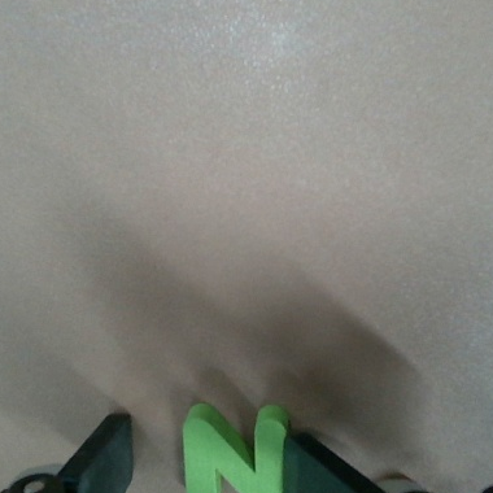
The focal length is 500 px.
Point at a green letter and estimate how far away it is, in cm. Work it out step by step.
Location: (216, 452)
Edges: (184, 461), (281, 462)
Span in pixels = √((281 − 184)² + (462 − 461)²) = 97 px
True span ≈ 2.9 cm
Depth = focal length × true span / span in pixels = 500 × 2.9 / 97 = 14.9 cm
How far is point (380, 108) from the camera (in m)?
0.125
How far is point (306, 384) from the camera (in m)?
0.143
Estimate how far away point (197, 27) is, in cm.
12.6
